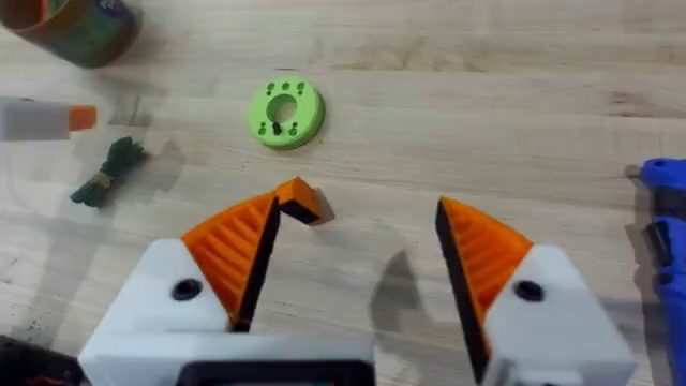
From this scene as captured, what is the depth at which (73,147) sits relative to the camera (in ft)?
1.791

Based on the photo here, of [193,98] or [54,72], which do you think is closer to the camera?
[193,98]

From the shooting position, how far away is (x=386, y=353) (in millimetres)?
366

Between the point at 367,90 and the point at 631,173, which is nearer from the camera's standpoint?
the point at 631,173

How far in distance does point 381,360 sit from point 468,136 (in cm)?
23.7

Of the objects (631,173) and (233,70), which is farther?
(233,70)

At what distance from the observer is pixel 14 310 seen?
1.612 ft

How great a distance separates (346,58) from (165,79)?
0.843ft

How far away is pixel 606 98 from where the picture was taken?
379 mm

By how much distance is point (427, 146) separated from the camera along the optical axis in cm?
41.3

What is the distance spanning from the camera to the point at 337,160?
1.427ft

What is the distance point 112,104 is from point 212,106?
16.6 centimetres

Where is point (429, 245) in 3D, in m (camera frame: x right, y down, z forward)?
(0.080, 0.057, 0.384)

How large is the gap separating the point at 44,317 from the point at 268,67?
0.412 m

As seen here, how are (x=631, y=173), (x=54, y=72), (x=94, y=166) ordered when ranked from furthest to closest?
1. (x=54, y=72)
2. (x=94, y=166)
3. (x=631, y=173)

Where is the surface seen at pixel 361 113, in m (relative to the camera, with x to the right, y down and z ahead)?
(0.016, -0.084, 0.444)

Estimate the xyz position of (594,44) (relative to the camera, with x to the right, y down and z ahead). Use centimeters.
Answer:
(25.0, -14.5, 39.7)

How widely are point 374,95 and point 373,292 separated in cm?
21.6

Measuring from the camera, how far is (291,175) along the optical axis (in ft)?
1.459

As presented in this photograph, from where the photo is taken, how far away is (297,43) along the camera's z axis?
49.5 cm

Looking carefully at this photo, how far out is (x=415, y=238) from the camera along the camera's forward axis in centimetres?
38.9

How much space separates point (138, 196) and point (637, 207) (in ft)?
1.767

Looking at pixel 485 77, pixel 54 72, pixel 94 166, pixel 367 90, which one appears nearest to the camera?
pixel 485 77
